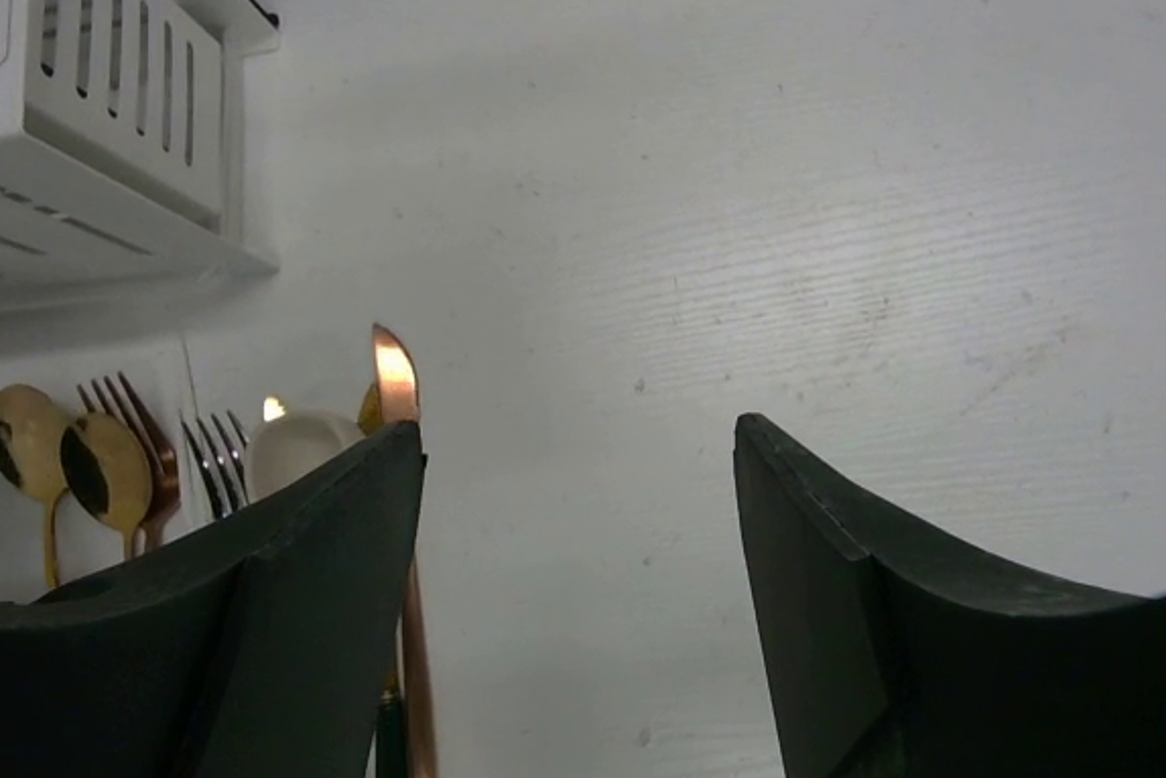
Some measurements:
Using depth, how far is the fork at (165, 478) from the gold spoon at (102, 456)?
around 2.5 cm

